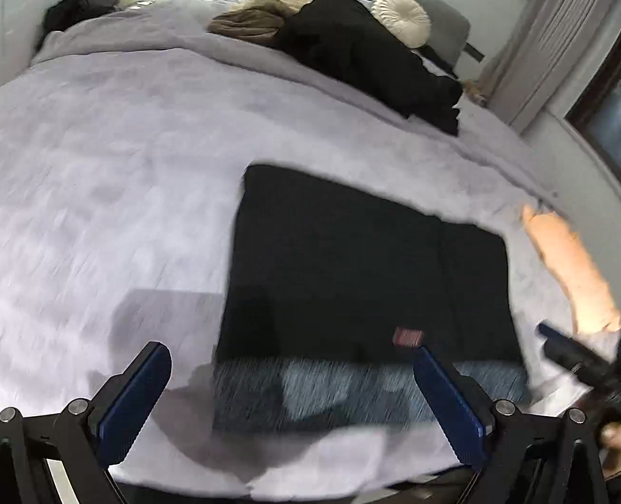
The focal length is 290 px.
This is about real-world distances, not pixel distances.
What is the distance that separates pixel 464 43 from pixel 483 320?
7.010 feet

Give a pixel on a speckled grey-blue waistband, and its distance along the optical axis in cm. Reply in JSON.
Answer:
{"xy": [364, 391], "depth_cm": 13.6}

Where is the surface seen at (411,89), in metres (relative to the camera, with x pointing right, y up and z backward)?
(0.199, 0.313, -0.482)

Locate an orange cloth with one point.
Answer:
(575, 262)

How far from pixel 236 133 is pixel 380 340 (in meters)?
0.26

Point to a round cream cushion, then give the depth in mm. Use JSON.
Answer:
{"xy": [401, 18], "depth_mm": 1159}

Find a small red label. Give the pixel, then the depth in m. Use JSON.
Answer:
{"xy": [407, 337], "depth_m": 0.167}

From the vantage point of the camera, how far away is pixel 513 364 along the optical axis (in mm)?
187

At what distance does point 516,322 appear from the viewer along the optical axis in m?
0.30

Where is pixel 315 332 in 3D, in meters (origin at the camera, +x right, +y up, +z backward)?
(0.003, -0.042, -0.151)

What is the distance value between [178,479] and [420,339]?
0.556 feet

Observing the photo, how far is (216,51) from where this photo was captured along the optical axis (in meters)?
0.41

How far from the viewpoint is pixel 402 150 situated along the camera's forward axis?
0.43 metres

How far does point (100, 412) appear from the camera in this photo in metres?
0.06

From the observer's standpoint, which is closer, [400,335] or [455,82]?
[400,335]

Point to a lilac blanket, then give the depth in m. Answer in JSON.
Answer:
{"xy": [75, 201], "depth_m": 0.185}

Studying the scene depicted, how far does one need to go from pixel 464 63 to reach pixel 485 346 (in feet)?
7.33

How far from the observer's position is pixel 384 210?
227 mm

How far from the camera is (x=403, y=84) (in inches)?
18.65

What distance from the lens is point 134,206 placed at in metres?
0.21

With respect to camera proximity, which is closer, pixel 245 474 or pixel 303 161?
pixel 245 474

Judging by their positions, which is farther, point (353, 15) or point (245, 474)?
point (353, 15)
